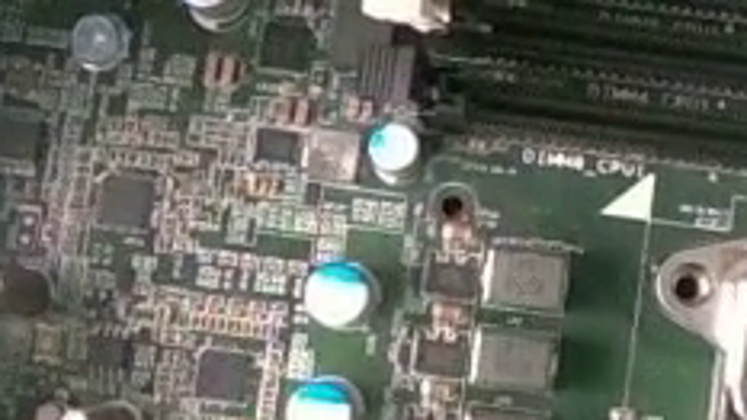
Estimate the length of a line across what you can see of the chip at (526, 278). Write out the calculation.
Real span ≈ 1.1 cm
Endpoints: (485, 275), (568, 283)
Span in pixels = √((568 - 485)² + (283 - 275)²) = 83 px
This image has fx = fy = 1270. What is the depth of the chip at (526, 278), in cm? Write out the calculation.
Depth = focal length × real span / span in pixels = 1270 × 1.1 / 83 = 16.8 cm
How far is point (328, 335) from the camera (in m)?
0.17
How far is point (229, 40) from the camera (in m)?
0.17
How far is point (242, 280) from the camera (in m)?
0.17
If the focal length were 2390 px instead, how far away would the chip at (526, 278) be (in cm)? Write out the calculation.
Depth = focal length × real span / span in pixels = 2390 × 1.1 / 83 = 31.7 cm
